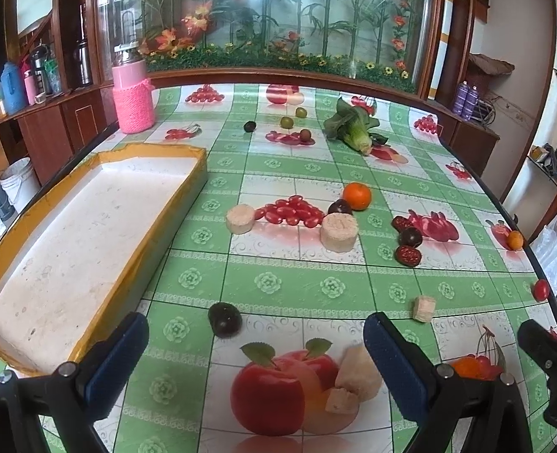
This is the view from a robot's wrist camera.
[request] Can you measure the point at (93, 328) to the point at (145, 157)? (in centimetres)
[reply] 25.6 centimetres
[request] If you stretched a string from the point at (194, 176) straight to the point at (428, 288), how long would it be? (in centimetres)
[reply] 27.3 centimetres
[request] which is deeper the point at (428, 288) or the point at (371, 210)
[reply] The point at (371, 210)
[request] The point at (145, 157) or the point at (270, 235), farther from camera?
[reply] The point at (145, 157)
